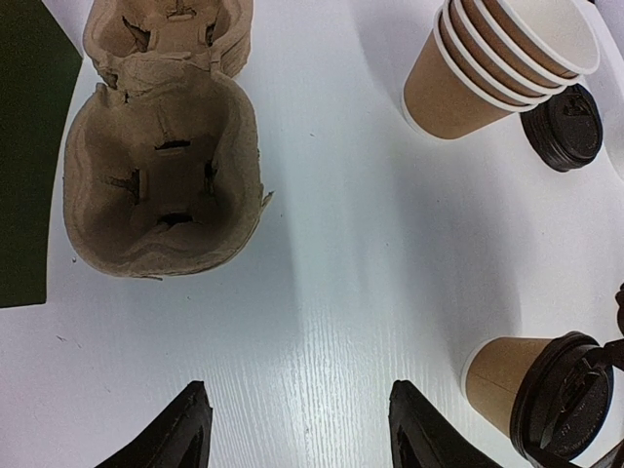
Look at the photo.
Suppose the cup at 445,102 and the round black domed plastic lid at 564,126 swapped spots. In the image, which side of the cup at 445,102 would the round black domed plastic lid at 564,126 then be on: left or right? left
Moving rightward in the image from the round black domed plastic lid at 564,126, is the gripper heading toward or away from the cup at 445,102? away from
